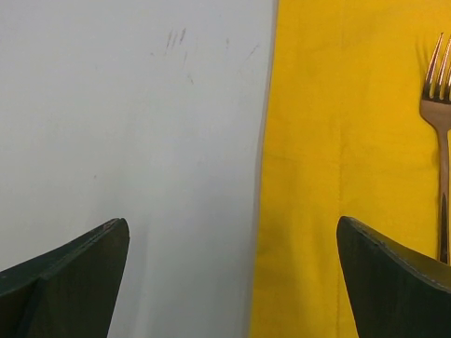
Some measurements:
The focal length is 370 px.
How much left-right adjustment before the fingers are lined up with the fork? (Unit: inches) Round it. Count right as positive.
5
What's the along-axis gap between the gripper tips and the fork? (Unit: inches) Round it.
4
